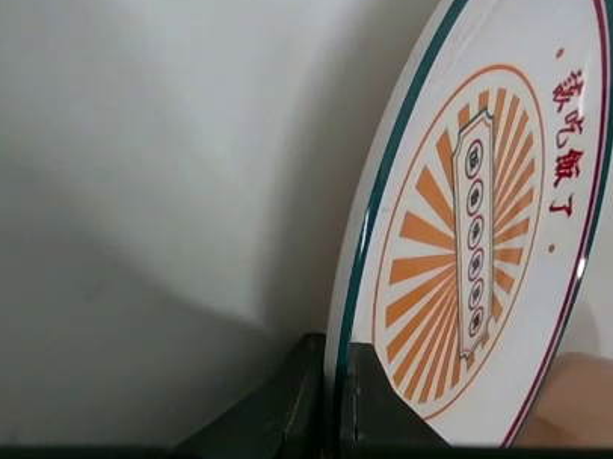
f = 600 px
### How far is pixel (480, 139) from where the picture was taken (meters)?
0.181 m.

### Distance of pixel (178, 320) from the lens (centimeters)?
11.3 cm.

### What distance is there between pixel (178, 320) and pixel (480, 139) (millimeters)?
112 mm.

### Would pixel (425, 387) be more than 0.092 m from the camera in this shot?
Yes.

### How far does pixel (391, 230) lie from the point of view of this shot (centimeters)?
15.3 cm.

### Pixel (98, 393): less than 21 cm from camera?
Yes.

